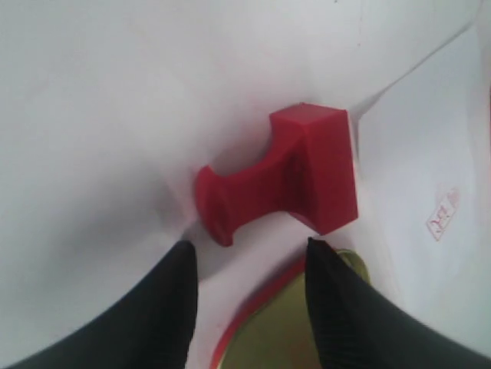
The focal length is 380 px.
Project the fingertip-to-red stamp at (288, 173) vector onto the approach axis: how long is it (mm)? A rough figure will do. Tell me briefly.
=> 16 mm or so.
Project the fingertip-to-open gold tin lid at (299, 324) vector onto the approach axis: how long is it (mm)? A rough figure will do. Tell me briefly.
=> 28 mm or so.
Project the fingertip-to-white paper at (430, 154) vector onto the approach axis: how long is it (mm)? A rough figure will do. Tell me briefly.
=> 85 mm or so.
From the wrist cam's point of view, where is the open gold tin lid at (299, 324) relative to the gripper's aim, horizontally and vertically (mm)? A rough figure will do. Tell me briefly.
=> Just 22 mm to the right and 48 mm down.
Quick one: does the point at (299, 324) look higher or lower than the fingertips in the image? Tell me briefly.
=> The point at (299, 324) is lower in the image.
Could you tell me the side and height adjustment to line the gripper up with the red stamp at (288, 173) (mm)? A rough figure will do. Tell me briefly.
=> Translate 13 mm to the right and 26 mm up.
